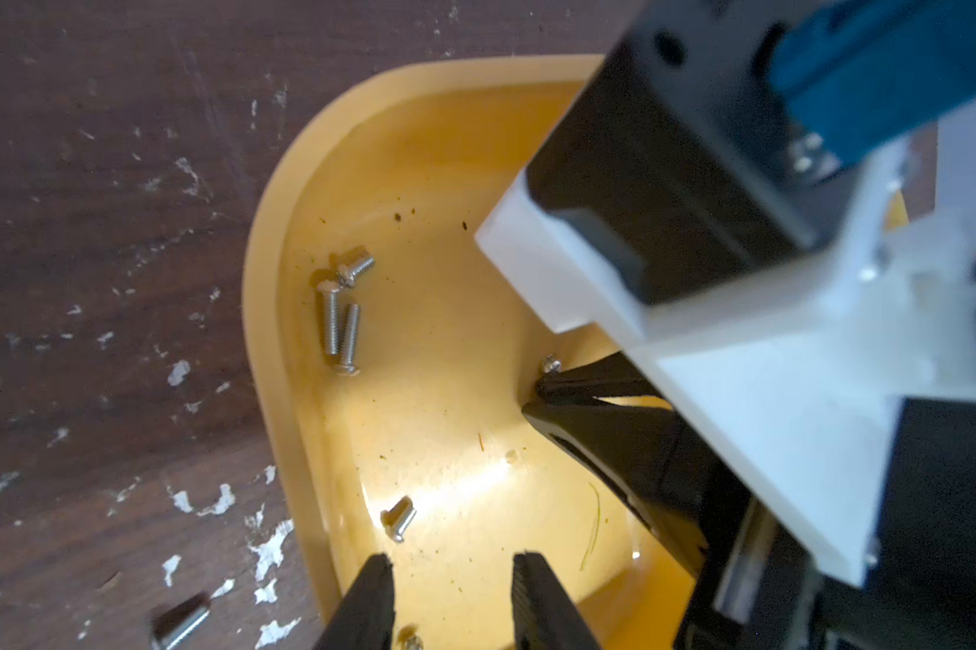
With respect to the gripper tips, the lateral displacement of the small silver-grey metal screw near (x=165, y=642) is 9.1cm left.
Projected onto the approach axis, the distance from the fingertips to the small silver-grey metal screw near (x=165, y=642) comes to 1.2cm.
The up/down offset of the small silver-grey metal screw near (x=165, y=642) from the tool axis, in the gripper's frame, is 4.9cm down.
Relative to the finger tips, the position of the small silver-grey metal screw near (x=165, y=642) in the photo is lower.
